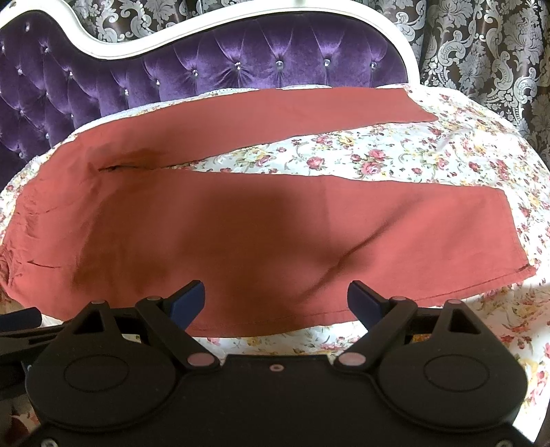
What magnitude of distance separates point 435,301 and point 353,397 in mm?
204

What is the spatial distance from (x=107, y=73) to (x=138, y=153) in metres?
0.350

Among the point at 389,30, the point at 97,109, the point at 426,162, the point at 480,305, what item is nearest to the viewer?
the point at 480,305

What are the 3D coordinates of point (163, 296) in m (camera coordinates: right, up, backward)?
(-0.112, -0.069, -0.225)

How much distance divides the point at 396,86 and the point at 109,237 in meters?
0.596

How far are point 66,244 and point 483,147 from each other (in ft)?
2.221

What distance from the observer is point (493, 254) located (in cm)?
21.3

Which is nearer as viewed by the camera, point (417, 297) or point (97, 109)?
point (417, 297)

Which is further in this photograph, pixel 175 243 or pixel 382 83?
pixel 382 83

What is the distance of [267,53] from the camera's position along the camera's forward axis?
439mm

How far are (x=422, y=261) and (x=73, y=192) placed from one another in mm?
489

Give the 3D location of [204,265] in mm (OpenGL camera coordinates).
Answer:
(-72, -39, -241)

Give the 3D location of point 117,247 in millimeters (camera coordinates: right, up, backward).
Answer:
(-186, -25, -254)

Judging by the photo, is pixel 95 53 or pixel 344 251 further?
pixel 95 53

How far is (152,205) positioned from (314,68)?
41.8cm

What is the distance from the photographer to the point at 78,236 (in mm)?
261

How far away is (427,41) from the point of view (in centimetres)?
41.9

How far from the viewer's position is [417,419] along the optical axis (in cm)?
3.4

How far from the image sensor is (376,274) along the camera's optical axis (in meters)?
0.220

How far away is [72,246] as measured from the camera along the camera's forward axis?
0.255 meters

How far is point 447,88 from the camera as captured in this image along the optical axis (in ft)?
1.556

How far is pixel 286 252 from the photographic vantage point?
243 mm

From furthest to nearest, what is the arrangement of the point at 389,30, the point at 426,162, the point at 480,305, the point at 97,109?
the point at 97,109 → the point at 389,30 → the point at 426,162 → the point at 480,305
